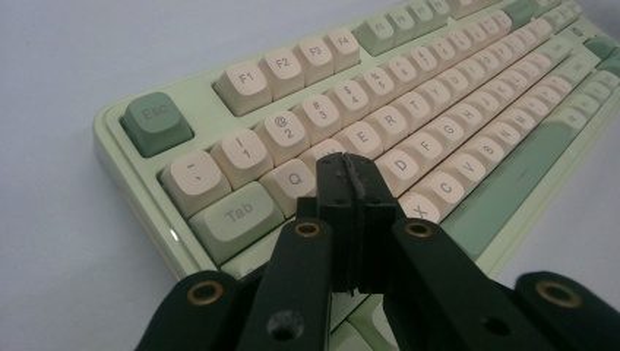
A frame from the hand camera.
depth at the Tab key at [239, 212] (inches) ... 4
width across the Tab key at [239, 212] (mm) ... 18
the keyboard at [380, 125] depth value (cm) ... 14
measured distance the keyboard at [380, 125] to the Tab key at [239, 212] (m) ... 0.07
